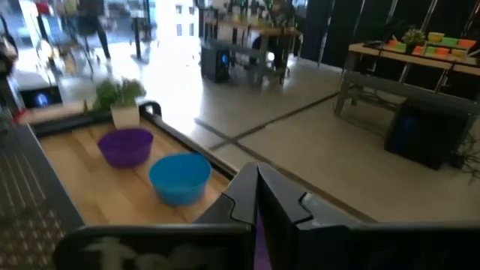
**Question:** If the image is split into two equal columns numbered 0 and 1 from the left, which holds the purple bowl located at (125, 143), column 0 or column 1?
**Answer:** column 0

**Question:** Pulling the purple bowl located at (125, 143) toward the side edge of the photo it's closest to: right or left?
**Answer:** left

